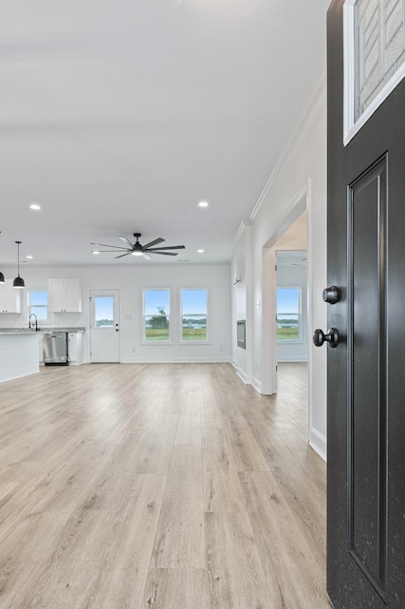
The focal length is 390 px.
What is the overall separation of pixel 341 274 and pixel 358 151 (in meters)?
0.34

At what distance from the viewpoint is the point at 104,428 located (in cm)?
354

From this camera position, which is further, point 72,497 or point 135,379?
point 135,379

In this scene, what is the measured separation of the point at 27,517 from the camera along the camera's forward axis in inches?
71.6

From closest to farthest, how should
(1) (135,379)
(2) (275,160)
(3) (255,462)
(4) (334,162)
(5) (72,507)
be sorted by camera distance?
(4) (334,162) < (5) (72,507) < (3) (255,462) < (2) (275,160) < (1) (135,379)

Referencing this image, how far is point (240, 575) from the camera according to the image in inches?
54.4

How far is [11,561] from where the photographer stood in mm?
1463

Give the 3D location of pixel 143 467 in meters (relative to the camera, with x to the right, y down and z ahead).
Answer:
(-0.39, 1.08, 2.52)

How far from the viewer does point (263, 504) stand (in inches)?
77.5

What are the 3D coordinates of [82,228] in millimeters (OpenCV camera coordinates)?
(-2098, -1289, 6892)

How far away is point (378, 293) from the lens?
3.19 ft

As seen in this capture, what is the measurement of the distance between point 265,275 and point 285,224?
1328mm

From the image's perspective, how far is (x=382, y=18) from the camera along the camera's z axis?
1089 mm

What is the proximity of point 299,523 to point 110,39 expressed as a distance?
2791 millimetres

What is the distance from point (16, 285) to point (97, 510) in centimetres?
736

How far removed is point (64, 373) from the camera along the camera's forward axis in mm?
8062

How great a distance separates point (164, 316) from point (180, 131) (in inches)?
287

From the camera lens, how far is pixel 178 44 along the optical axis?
244 cm

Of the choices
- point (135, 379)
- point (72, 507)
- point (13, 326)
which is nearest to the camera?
point (72, 507)

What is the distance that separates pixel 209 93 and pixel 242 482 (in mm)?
2677

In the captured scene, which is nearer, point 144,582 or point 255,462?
point 144,582

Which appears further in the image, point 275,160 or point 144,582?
point 275,160

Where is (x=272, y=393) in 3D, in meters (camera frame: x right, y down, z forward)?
(0.98, 1.27, 5.50)
